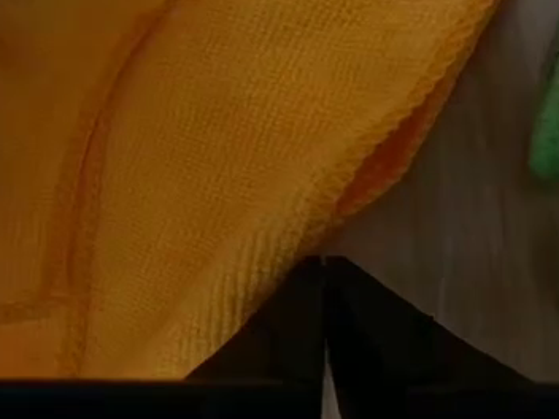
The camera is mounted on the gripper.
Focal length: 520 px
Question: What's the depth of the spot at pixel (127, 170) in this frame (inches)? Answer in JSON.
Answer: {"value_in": 4.9}

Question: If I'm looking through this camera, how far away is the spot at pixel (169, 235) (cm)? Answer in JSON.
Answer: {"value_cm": 11.9}

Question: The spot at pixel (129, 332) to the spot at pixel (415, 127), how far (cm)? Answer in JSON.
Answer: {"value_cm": 7.8}

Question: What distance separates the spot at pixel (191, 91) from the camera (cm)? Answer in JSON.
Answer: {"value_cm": 12.0}

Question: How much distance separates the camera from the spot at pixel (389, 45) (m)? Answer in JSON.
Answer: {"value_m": 0.104}

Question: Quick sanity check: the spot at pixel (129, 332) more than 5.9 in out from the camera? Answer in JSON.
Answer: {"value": false}

